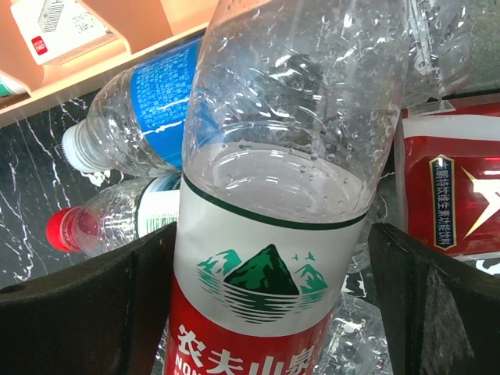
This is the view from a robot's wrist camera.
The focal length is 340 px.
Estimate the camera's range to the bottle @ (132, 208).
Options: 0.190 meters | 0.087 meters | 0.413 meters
0.190 meters
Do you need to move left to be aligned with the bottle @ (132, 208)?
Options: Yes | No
Yes
